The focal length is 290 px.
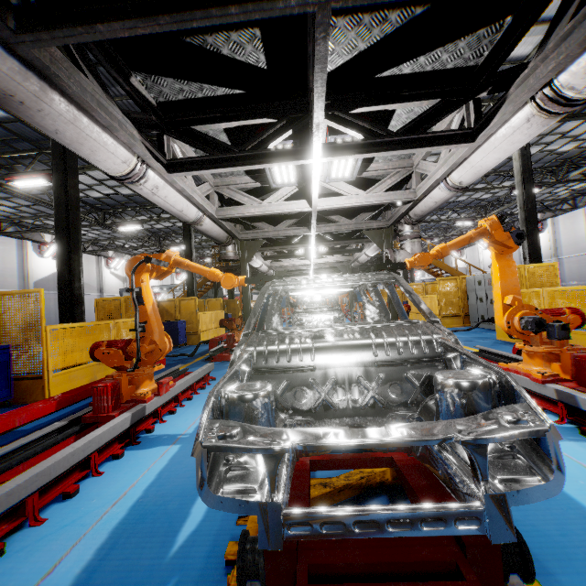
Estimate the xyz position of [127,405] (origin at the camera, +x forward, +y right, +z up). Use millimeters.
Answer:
(3900, -2200, -1493)

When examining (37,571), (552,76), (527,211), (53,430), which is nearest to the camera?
(37,571)

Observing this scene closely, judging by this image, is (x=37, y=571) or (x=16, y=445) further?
(x=16, y=445)

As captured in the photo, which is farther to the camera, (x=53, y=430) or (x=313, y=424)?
(x=53, y=430)

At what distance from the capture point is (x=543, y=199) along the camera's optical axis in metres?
25.8

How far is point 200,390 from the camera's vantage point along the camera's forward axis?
5.80 m

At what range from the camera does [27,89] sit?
2.16 metres

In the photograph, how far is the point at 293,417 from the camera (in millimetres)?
2131

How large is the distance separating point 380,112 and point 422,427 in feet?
14.2

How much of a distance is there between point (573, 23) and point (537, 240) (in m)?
11.6

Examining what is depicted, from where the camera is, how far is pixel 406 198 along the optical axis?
567 cm

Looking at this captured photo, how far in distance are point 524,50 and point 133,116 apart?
12.6 m

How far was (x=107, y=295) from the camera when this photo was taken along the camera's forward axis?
31.5 metres

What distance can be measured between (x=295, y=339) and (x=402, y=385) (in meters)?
0.86

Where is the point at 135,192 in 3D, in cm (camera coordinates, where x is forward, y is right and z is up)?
(1803, -972, 617)

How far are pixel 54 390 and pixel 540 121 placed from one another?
8.74m

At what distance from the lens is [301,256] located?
11.8 metres

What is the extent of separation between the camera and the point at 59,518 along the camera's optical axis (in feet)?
7.69

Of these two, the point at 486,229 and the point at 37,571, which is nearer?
the point at 37,571

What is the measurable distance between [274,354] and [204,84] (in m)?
3.26

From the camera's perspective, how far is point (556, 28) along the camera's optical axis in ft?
8.03

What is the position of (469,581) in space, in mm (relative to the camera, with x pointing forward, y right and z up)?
(1178, 708, -1161)

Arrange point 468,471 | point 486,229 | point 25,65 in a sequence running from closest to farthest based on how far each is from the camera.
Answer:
1. point 468,471
2. point 25,65
3. point 486,229
